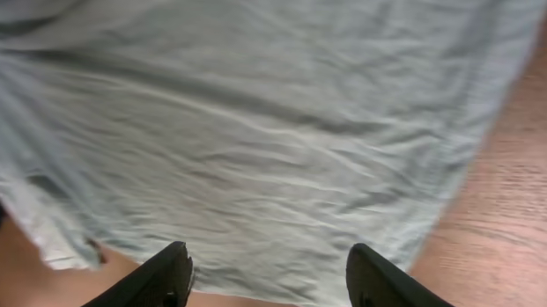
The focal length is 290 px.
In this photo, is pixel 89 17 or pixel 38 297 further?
pixel 38 297

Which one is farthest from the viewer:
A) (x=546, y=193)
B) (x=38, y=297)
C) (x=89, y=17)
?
(x=38, y=297)

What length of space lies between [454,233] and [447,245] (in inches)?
0.52

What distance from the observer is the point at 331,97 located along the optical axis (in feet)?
0.65

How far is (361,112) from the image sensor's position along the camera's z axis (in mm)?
196

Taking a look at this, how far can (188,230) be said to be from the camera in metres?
0.32

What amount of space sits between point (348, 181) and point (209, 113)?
4.96 inches

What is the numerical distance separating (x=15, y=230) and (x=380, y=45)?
643 mm

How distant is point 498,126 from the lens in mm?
172

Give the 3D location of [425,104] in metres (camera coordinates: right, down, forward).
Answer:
(0.095, -0.031, 0.180)

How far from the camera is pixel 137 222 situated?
0.35m

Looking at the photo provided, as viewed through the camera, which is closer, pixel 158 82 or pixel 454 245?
pixel 454 245

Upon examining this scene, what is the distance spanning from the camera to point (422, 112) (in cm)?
18.3

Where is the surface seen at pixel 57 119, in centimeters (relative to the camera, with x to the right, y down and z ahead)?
(-24.1, -3.8, 31.1)

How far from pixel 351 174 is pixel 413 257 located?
0.292 ft

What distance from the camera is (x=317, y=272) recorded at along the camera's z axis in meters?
0.28

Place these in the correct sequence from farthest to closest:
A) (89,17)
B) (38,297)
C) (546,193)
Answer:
(38,297) → (89,17) → (546,193)

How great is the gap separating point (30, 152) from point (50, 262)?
0.25 m

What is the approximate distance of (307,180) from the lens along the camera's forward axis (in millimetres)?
236

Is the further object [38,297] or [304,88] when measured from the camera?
[38,297]

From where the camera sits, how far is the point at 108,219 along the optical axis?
36.8 centimetres

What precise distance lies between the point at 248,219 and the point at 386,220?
12.5 cm

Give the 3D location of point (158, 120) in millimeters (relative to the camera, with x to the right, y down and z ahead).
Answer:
(-106, -31, 261)
